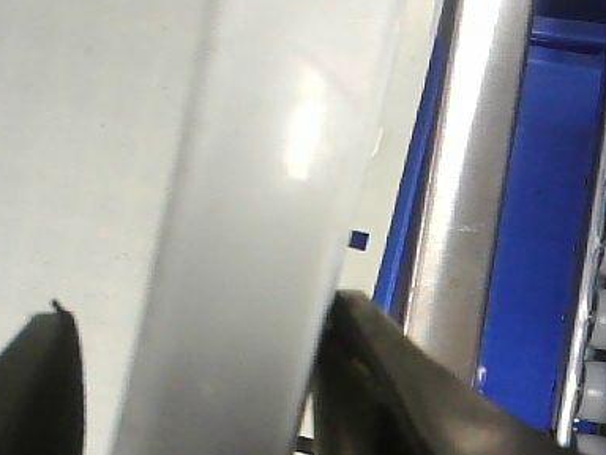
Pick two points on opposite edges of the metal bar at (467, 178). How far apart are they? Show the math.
True size ≈ 3.4 cm
Edges: (426, 172), (504, 184)
Size in the image = √((504 - 426)² + (184 - 172)²) = 79 px
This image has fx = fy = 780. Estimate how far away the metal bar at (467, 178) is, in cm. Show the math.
Distance from the camera = focal length · true size / size in the image = 780 · 3.4 / 79 = 33.6 cm
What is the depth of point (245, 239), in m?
0.087
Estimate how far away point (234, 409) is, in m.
0.089
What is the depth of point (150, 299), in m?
0.087
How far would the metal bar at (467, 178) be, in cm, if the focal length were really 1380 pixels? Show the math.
Distance from the camera = focal length · true size / size in the image = 1380 · 3.4 / 79 = 59.4 cm
